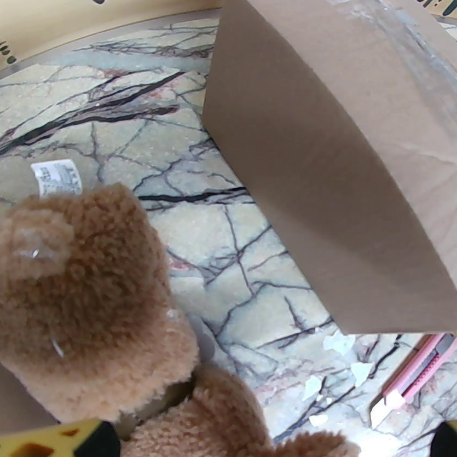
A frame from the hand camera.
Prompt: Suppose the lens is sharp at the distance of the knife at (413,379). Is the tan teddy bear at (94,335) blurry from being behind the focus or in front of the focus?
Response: in front of the focus

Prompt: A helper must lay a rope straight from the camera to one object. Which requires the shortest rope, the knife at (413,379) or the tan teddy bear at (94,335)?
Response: the tan teddy bear

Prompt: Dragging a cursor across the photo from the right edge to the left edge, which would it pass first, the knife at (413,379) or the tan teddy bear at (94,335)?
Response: the knife

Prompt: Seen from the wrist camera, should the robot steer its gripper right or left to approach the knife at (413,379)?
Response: right

